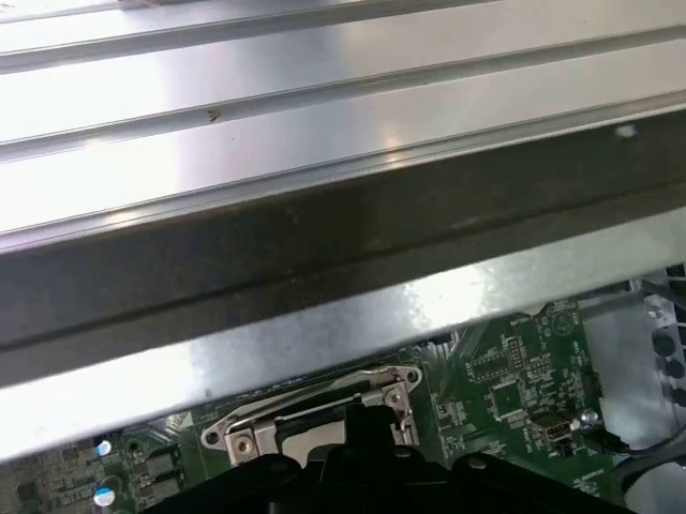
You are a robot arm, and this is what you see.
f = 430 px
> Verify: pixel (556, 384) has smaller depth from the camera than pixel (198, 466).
no
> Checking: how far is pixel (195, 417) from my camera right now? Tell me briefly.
Roughly 18.4 cm from the viewpoint.
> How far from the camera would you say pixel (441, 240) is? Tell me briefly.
I'd say 4.6 cm.
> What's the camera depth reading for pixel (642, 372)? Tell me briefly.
That's 24.1 cm.
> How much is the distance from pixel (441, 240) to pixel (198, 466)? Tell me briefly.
Roughly 18.0 cm in a straight line.
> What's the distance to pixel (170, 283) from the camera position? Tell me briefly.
It's 4.0 cm away.
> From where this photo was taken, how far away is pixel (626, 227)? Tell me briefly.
Roughly 5.1 cm from the viewpoint.
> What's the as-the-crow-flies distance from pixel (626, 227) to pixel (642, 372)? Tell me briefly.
About 24.4 cm.
